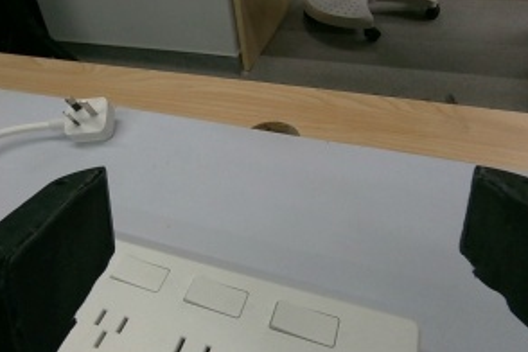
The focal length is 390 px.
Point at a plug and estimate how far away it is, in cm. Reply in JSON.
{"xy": [90, 123], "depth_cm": 31.7}
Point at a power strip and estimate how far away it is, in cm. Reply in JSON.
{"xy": [178, 315], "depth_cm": 18.3}
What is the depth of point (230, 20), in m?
1.383
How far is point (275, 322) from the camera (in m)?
0.175
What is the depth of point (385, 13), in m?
1.841
